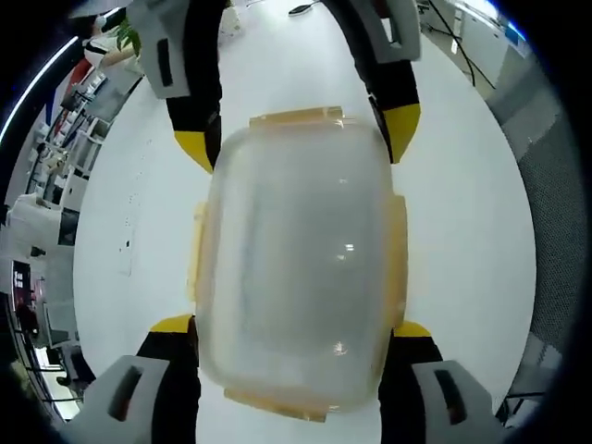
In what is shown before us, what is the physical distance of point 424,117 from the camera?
157 mm

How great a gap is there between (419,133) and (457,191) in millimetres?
72

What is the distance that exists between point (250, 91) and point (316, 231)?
23.9 cm

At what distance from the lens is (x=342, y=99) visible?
18.6 cm

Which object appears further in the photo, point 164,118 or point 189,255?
point 164,118

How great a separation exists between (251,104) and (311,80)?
0.088 meters

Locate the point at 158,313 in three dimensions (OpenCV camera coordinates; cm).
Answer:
(-17.6, 11.0, 19.5)

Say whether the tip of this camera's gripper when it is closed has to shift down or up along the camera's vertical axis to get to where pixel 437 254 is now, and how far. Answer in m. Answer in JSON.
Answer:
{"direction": "up", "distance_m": 0.029}

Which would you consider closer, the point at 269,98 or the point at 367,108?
the point at 367,108

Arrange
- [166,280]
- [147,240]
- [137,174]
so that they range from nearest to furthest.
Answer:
[166,280] → [147,240] → [137,174]

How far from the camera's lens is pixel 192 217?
0.671ft

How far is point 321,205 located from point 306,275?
1.97 inches

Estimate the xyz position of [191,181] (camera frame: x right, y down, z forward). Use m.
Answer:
(-0.127, -0.059, 0.217)

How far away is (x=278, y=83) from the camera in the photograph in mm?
219

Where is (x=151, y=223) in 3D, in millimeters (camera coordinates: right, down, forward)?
(-204, -8, 228)

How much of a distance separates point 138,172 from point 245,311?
341 mm

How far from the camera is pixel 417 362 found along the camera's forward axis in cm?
5.1

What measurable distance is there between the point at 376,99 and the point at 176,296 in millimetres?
253

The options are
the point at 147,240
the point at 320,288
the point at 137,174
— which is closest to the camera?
the point at 320,288

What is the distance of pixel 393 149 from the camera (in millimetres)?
89

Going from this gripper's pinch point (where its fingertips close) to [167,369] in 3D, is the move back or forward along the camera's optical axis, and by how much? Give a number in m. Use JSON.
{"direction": "back", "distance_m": 0.080}

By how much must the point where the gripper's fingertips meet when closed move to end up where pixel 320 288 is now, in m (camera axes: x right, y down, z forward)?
(0.021, -0.011, 0.002)

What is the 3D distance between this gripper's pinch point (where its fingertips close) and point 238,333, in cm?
4.7

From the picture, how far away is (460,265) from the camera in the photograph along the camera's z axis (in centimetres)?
12.3

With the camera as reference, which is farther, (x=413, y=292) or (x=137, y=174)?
(x=137, y=174)

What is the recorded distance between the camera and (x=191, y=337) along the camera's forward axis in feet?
0.238

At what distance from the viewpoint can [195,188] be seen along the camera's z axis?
0.699 feet
